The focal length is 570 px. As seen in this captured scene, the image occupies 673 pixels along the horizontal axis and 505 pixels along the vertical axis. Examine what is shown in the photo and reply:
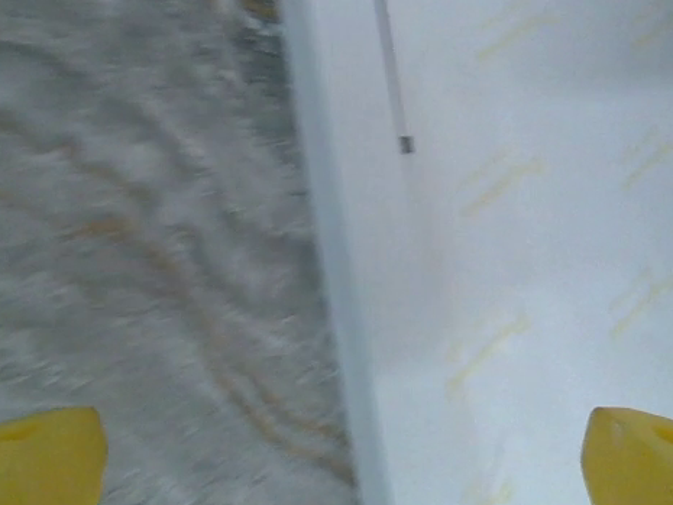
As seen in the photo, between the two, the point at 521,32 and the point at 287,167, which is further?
the point at 521,32

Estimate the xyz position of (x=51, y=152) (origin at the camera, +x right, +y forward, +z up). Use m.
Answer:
(-0.069, 0.135, 0.024)

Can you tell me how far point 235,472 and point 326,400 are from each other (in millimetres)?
30

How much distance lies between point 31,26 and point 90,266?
60 mm

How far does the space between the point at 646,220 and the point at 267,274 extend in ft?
0.42

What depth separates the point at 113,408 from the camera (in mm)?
139

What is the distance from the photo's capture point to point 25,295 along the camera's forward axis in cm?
13.3

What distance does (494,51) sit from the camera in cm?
17.1

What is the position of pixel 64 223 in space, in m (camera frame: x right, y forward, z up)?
(-0.066, 0.136, 0.007)

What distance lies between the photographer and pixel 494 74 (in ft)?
0.56

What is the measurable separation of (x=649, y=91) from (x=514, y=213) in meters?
0.07

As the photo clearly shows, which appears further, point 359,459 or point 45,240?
point 359,459

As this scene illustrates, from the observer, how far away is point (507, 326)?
0.17m

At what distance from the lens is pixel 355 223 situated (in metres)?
0.14

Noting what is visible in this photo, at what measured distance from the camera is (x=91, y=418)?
0.09 m

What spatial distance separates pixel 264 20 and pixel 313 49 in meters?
0.02

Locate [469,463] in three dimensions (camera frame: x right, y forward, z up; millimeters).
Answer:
(37, 161, -59)

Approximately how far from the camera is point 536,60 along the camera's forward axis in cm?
17.6

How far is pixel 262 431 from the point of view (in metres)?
0.15
